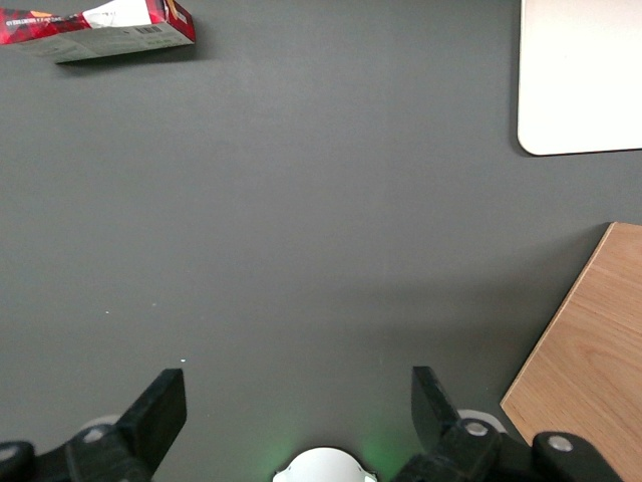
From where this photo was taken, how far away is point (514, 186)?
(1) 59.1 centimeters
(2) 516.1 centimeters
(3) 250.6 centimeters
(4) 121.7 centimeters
(1)

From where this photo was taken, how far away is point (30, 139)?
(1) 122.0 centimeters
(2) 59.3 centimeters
(2)

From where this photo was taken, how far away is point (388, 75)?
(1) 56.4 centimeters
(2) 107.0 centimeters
(1)

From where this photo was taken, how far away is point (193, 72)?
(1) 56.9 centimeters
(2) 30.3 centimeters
(1)

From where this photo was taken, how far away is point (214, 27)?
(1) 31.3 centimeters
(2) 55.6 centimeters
(2)

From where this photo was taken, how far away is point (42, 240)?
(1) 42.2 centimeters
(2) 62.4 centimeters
(2)

